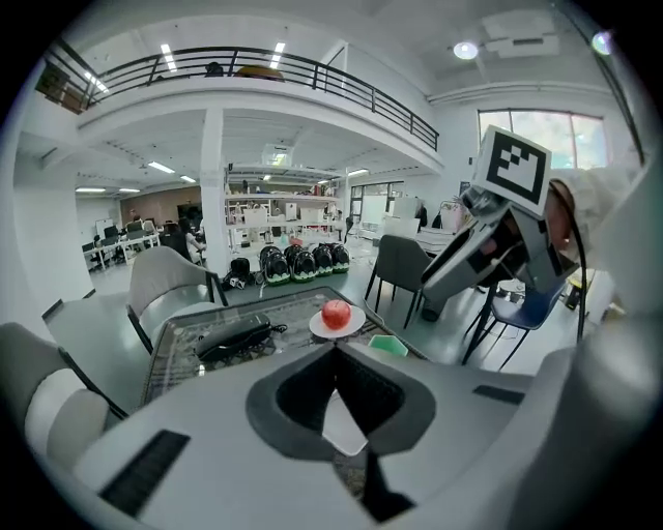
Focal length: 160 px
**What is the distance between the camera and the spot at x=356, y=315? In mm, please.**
461 millimeters.

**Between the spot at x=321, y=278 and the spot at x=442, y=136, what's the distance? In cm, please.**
518.1 centimeters.

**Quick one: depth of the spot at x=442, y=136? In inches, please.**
122.2 inches.

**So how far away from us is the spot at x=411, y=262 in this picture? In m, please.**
1.050 meters.

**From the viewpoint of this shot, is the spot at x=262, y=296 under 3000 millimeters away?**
Yes.

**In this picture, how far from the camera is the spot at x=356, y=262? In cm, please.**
300.3 centimeters.

